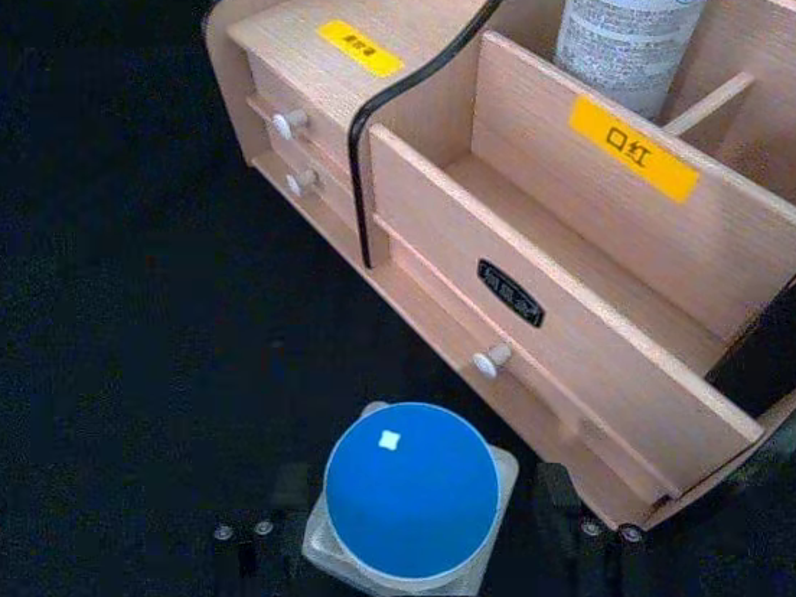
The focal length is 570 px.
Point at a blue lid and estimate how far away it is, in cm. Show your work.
Pixel: (410, 473)
Endpoints: (391, 405), (433, 576)
Apparent size = √((433 − 391)² + (576 − 405)²) = 176 px
Physical size ≈ 5.2 cm
Distance from the camera = focal length × physical size / apparent size = 570 × 5.2 / 176 = 16.8 cm
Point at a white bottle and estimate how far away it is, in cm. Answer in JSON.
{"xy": [635, 6], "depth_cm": 17.5}
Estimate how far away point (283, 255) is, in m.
0.292
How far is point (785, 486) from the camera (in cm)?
21.9
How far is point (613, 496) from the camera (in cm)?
21.4
